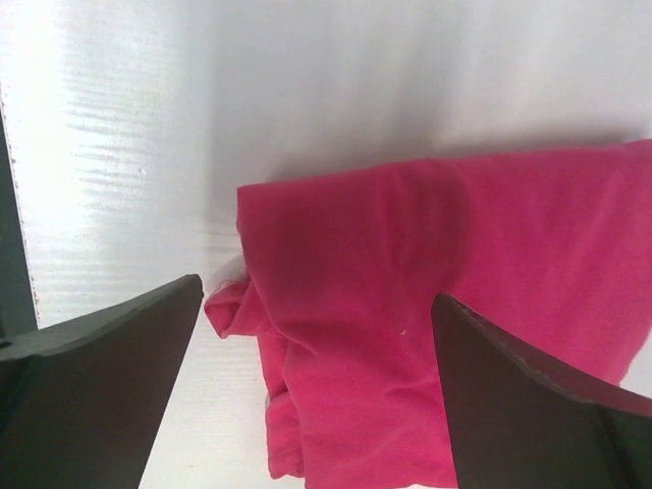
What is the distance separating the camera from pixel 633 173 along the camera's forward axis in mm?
165

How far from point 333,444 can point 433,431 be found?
4.5 centimetres

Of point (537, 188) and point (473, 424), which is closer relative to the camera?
point (473, 424)

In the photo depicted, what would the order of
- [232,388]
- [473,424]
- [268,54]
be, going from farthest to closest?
[232,388] > [268,54] > [473,424]

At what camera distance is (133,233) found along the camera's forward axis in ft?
0.547

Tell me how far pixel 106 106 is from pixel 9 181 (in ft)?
0.155

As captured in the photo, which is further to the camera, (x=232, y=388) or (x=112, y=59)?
(x=232, y=388)

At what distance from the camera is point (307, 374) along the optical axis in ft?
0.507

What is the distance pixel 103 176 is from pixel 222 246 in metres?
0.054

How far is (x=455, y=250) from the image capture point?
15.5 centimetres

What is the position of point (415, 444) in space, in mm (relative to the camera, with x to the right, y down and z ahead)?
(40, 89, 180)

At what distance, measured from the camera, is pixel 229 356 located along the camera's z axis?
0.673ft

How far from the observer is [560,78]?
16.8 cm

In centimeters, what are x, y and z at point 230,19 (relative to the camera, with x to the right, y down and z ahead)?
(-3.4, -8.1, 13.8)

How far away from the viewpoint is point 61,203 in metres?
0.155

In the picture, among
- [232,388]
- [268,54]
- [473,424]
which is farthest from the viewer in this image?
[232,388]

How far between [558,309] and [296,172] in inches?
5.16

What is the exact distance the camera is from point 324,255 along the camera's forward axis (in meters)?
0.143

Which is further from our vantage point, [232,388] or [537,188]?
[232,388]

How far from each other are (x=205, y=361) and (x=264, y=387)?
37 millimetres

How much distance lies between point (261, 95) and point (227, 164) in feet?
0.099

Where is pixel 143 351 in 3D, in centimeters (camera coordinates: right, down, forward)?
(-4.8, 2.6, 10.3)

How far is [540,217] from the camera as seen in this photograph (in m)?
0.163
